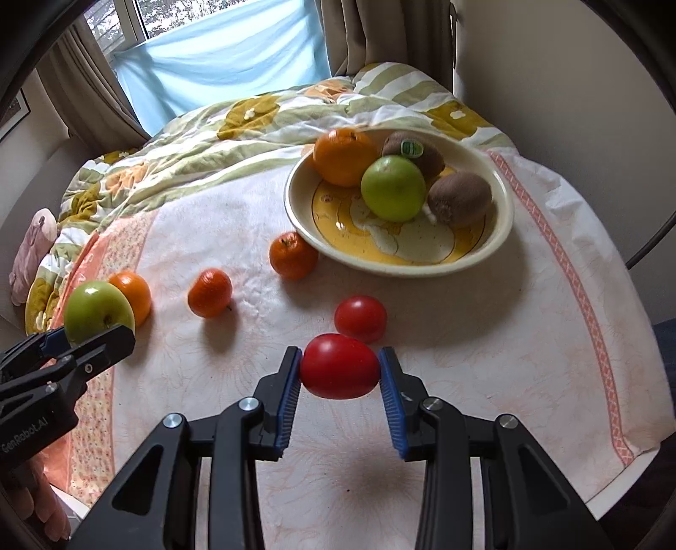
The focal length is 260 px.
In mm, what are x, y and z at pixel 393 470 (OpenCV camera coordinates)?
(33, 110, 127)

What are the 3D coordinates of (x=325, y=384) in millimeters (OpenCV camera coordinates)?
(-5, 39, 102)

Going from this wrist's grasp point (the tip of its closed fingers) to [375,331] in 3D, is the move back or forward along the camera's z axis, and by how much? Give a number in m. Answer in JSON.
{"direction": "forward", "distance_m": 0.026}

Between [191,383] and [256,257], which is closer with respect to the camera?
[191,383]

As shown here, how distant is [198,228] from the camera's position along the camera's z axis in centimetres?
25.3

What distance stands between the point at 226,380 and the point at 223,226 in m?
0.16

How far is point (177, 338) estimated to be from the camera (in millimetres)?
189

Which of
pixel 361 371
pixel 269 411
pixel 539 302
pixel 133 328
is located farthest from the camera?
pixel 539 302

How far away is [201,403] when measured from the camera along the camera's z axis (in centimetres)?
16.0

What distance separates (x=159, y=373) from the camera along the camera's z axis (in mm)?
175

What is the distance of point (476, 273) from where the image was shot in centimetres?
18.5

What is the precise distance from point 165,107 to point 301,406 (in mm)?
1692

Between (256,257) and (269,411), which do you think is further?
(256,257)

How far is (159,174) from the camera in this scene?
2.201 feet

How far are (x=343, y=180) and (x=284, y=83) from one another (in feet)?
4.31

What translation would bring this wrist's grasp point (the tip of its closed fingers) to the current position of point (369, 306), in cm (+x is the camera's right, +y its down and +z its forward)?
(1.8, -2.6, 2.8)

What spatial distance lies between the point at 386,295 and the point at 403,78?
0.97 m

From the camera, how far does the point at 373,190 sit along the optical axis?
187 millimetres

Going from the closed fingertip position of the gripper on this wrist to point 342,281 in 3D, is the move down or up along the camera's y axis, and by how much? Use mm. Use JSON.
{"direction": "up", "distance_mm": 43}

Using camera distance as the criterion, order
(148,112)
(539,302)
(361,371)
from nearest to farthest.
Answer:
(361,371) → (539,302) → (148,112)

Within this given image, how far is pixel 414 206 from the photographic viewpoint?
7.32 inches

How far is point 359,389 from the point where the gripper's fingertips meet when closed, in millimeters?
27

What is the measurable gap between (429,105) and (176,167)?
87.0 centimetres

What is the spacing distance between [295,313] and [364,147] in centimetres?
15.3

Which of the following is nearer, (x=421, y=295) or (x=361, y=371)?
(x=361, y=371)

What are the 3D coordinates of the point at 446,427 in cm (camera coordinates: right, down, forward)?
(3.1, 4.0, 6.3)

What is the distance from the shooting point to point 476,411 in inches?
5.39
